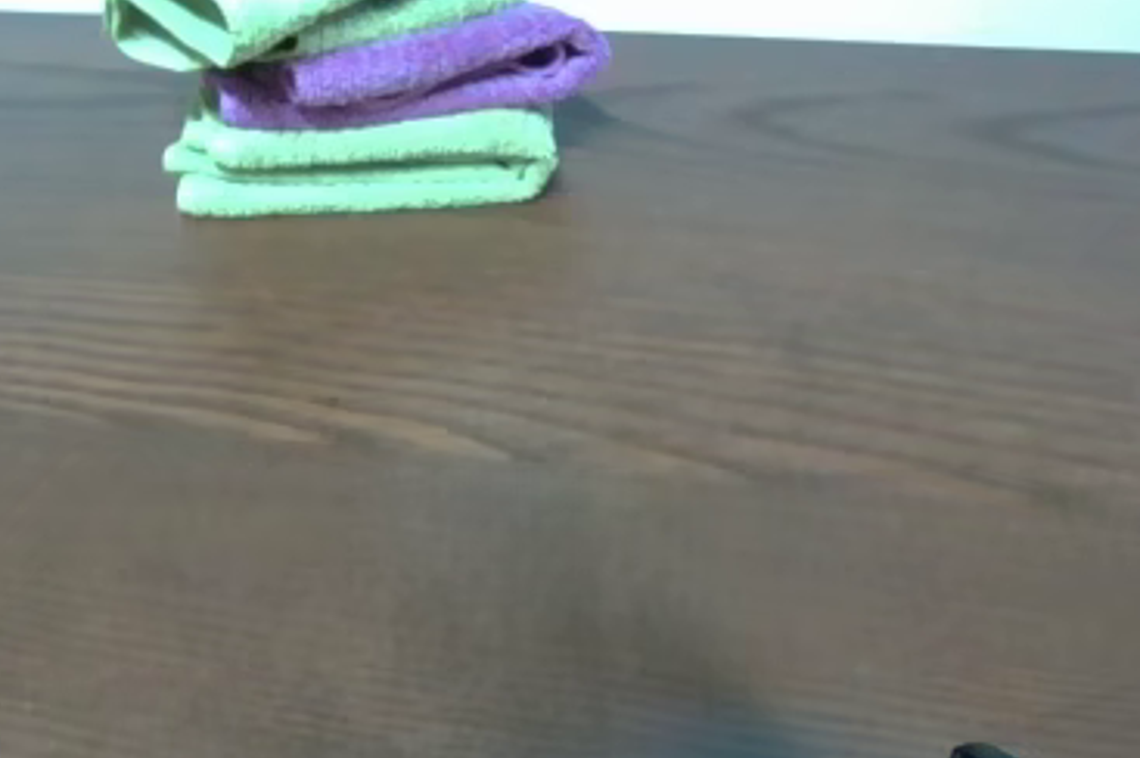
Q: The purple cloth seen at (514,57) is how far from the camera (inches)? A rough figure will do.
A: 16 in.
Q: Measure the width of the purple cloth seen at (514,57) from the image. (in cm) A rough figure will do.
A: 3 cm.
